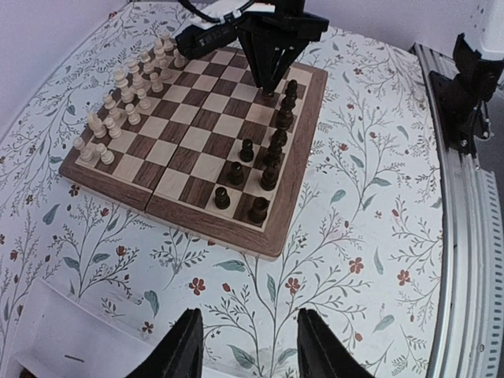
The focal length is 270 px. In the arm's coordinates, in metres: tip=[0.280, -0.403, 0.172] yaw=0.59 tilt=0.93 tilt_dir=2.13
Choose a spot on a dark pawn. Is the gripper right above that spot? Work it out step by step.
Dark pawn: pixel (223, 201)
Spot straight below the gripper: (244, 318)
Error right in the picture ≈ -0.021 m
Error up in the picture ≈ 0.107 m
Picture right, in the arm's axes = (cos(yaw), sin(yaw)) = (cos(0.59), sin(0.59)) = (0.831, 0.556)
Picture up, in the arm's axes = (-sin(yaw), cos(yaw)) = (-0.556, 0.831)
Move = error right * picture right + error up * picture up = -0.021 * (0.831, 0.556) + 0.107 * (-0.556, 0.831) = (-0.077, 0.077) m
New position = tip + move = (0.280, -0.403) + (-0.077, 0.077) = (0.203, -0.326) m
Length of the move = sqrt((-0.077)^2 + 0.077^2) = 0.109 m
Lined up (within 0.02 m)? 0.109 >= 0.02, so no
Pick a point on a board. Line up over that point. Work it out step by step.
Board: pixel (176, 157)
Spot straight below the gripper: (244, 318)
Error right in the picture ≈ -0.077 m
Error up in the picture ≈ 0.165 m
Picture right, in the arm's axes = (cos(yaw), sin(yaw)) = (cos(0.59), sin(0.59)) = (0.831, 0.556)
Picture up, in the arm's axes = (-sin(yaw), cos(yaw)) = (-0.556, 0.831)
Move = error right * picture right + error up * picture up = -0.077 * (0.831, 0.556) + 0.165 * (-0.556, 0.831) = (-0.156, 0.094) m
New position = tip + move = (0.280, -0.403) + (-0.156, 0.094) = (0.124, -0.309) m
Length of the move = sqrt((-0.156)^2 + 0.094^2) = 0.182 m
Already lined up (within 0.02 m)? 0.182 >= 0.02, so no
